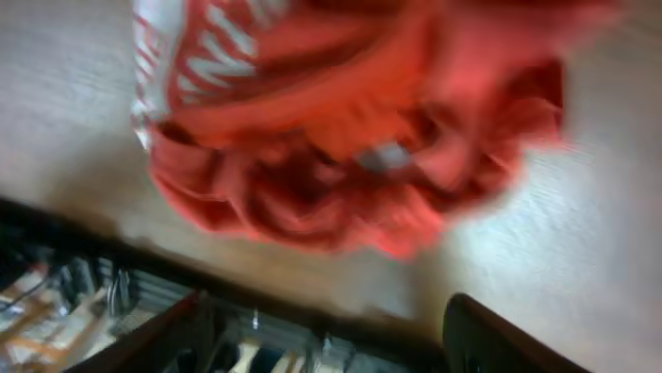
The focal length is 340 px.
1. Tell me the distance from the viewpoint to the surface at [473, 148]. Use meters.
Somewhere near 0.169 m.
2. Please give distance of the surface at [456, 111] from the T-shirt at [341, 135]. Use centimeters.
About 6.0 cm apart.
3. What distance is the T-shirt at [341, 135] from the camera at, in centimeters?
18.7 cm or so.
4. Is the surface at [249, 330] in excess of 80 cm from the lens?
Nope.
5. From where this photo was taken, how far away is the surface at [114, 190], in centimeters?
I'd estimate 32.7 cm.
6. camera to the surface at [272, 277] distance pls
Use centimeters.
Depth: 34.7 cm.
